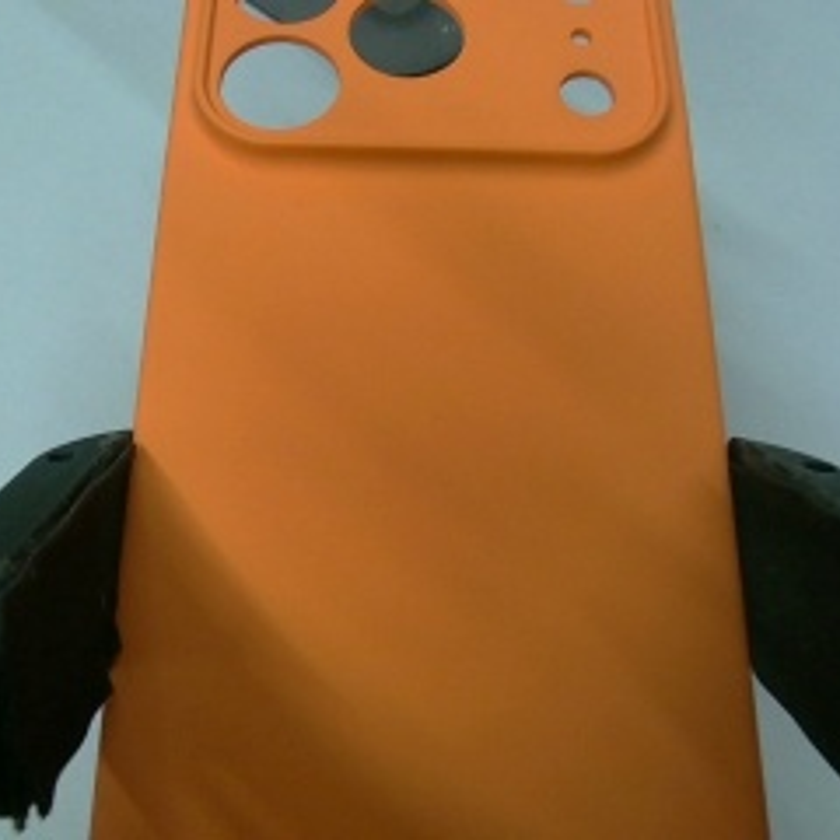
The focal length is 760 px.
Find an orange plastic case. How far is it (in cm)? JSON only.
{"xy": [435, 656], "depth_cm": 7.7}
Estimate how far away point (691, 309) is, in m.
0.087
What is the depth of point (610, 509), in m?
0.081
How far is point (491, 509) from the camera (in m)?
0.081
